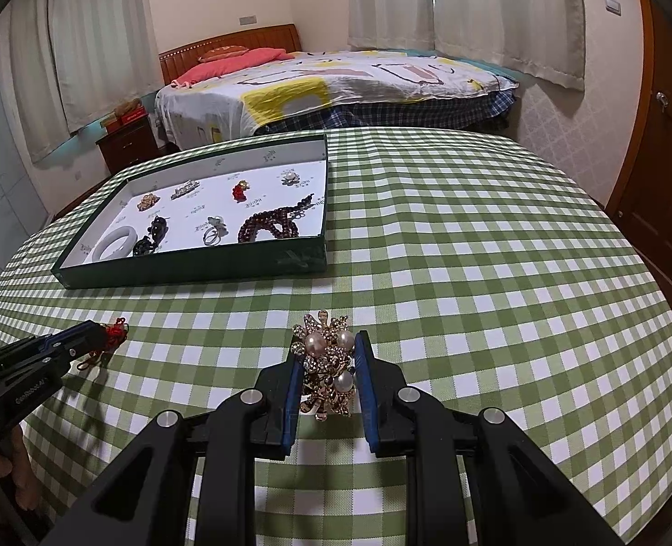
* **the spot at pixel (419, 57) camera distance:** 1202 mm.
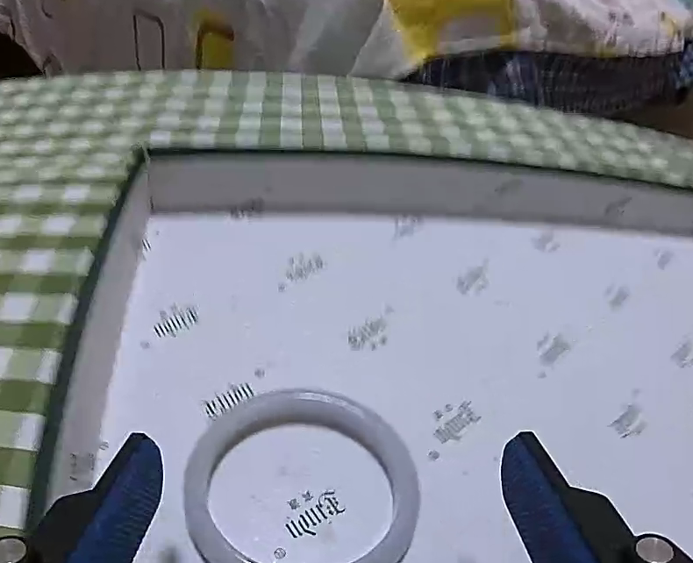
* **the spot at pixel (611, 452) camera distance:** 175 mm.
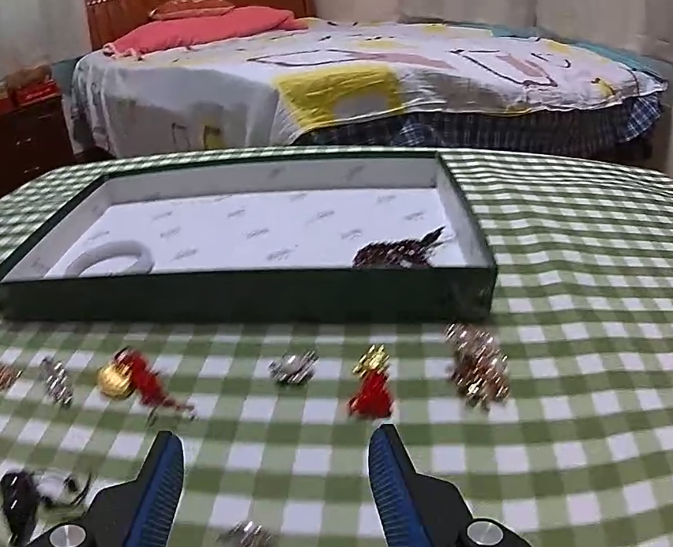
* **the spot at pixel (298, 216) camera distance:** 401 mm.
